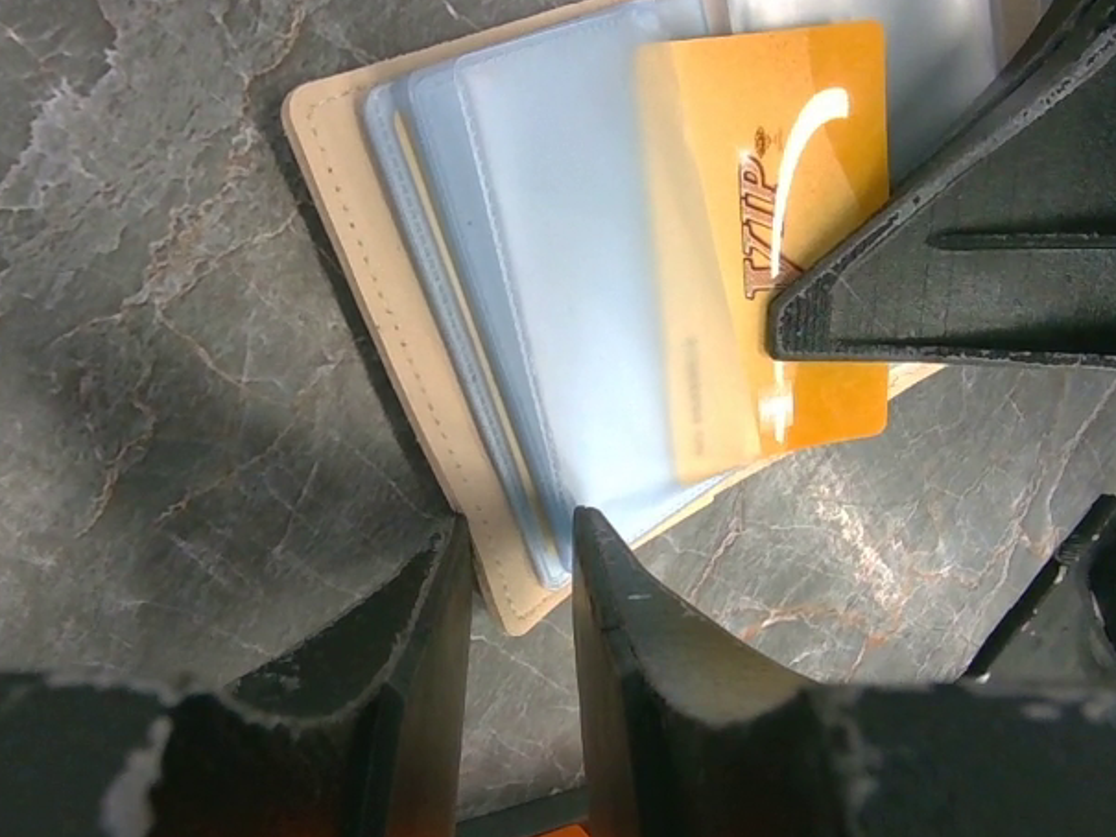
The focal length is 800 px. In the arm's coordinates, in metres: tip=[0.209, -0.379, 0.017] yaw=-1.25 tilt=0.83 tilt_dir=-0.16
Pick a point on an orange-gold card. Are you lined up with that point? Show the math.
Orange-gold card: at (764, 102)
Spot straight below the gripper: (511, 522)
Gap right in the image ≈ 0.049 m
Gap up in the image ≈ 0.078 m
Image right, in the arm's axes = (cos(yaw), sin(yaw)) = (cos(-1.25), sin(-1.25)) = (0.315, -0.949)
Image up, in the arm's axes = (-sin(yaw), cos(yaw)) = (0.949, 0.315)
Move = gap right × image right + gap up × image up = 0.049 × (0.315, -0.949) + 0.078 × (0.949, 0.315) = (0.089, -0.022) m
New position = tip + move = (0.209, -0.379) + (0.089, -0.022) = (0.298, -0.401) m
Length of the move = √(0.089² + (-0.022)²) = 0.092 m
Lined up (within 0.02 m)? 0.092 ≥ 0.02, so no
